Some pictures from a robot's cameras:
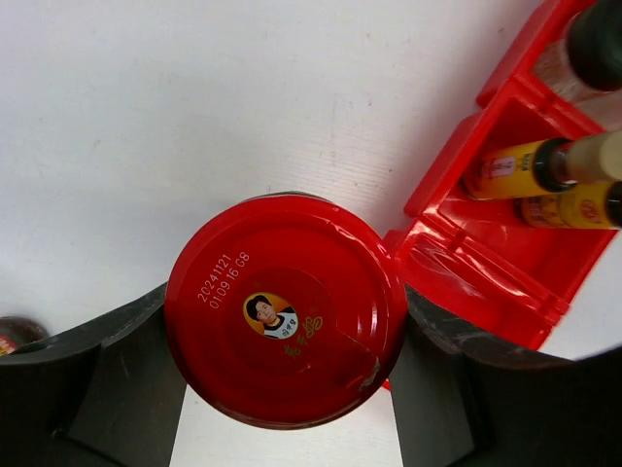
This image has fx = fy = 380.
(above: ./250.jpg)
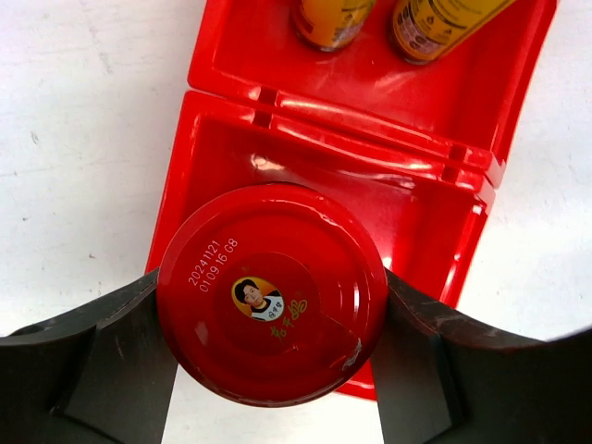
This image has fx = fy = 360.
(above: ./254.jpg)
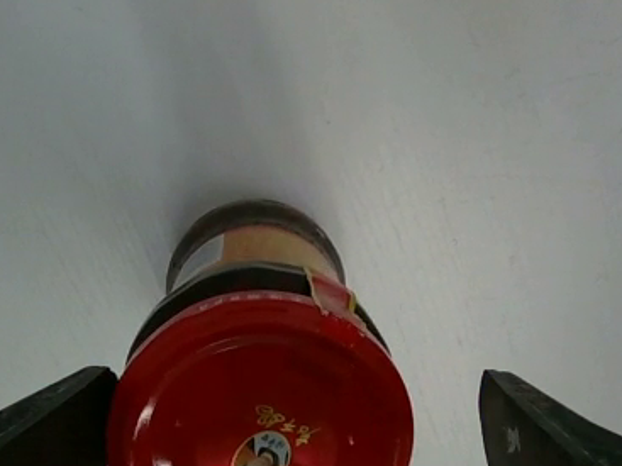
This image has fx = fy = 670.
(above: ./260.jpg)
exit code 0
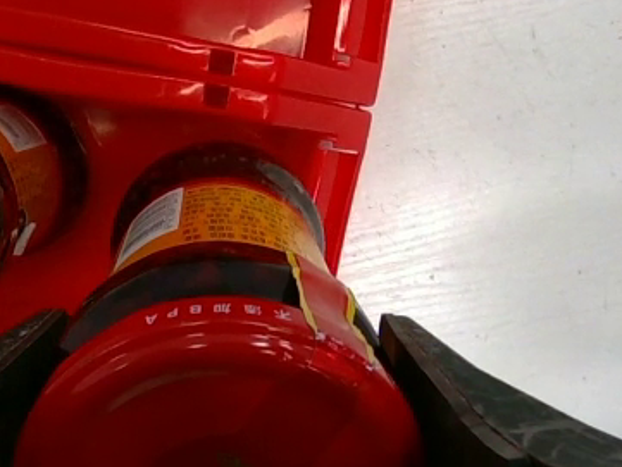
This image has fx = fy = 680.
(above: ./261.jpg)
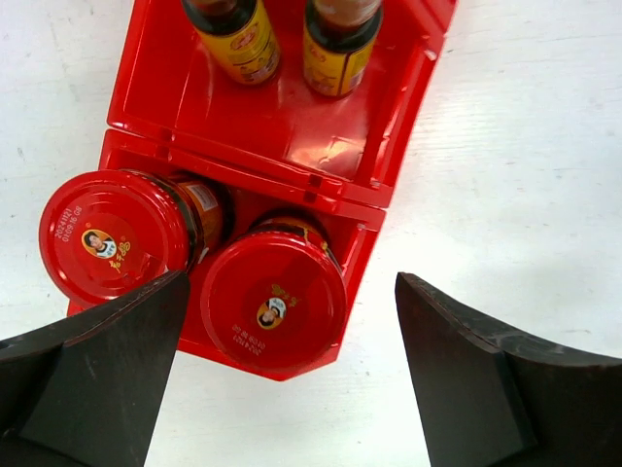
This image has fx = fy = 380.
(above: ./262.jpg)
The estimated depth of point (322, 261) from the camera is 0.168 metres.
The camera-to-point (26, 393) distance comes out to 0.066 metres.
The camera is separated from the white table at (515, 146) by 0.290 metres.
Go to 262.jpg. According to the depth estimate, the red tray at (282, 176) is 0.219 metres from the camera.
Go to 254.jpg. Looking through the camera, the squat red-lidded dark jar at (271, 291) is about 0.101 metres away.
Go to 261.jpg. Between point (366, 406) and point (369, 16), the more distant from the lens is point (369, 16).
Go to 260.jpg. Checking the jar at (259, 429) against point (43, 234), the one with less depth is the jar at (259, 429).
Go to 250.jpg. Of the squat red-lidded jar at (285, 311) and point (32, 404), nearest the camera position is point (32, 404).
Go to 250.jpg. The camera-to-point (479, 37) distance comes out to 0.353 metres.
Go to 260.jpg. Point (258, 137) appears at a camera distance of 0.254 metres.
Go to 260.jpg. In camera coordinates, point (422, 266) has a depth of 0.271 metres.
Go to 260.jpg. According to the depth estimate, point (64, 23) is 0.241 metres from the camera.
